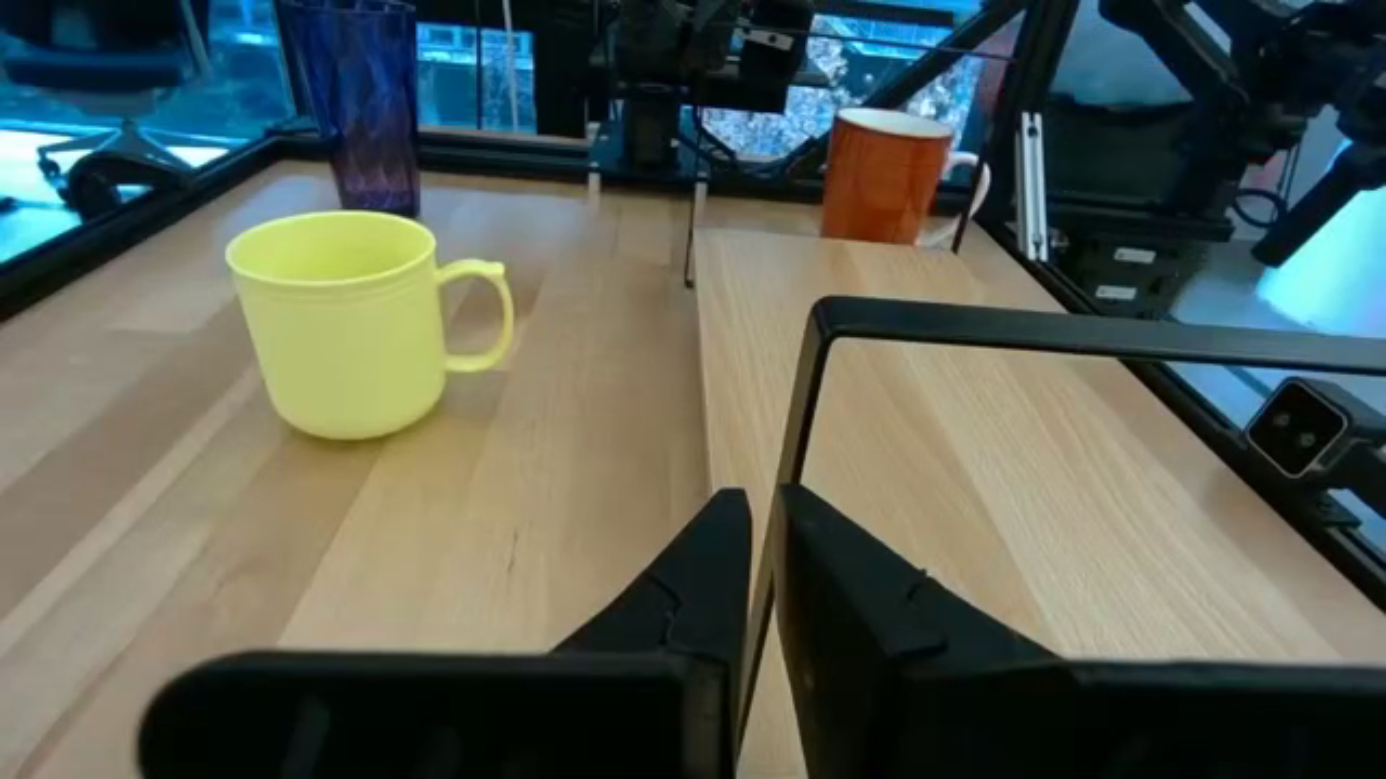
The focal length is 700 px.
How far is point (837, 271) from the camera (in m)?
0.481
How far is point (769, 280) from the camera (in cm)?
46.0
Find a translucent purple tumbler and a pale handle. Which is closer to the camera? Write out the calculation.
Translucent purple tumbler: pixel (349, 33), depth ≈ 50.7 cm
Pale handle: pixel (464, 364), depth ≈ 39.1 cm
Comparison: 39.1 < 50.7
Closer: pale handle
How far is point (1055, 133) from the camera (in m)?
0.861
